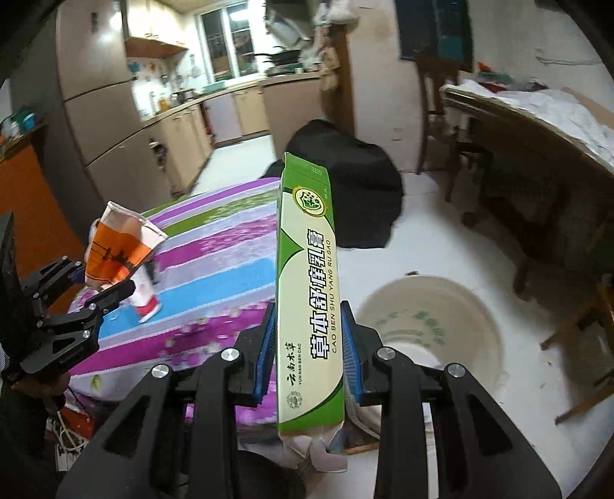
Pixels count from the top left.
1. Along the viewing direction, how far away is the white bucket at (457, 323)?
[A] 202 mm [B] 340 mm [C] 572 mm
B
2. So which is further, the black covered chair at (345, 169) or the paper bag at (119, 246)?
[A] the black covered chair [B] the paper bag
A
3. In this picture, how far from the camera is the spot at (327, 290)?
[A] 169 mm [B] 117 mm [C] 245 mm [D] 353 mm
B
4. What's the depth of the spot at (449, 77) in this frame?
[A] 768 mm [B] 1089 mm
B
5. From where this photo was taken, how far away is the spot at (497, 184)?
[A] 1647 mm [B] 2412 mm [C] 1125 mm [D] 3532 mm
C
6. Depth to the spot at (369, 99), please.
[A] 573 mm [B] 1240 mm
B
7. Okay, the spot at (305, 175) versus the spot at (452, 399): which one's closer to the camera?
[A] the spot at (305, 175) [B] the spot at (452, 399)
B
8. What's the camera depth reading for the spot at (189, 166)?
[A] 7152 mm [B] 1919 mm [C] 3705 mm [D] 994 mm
B
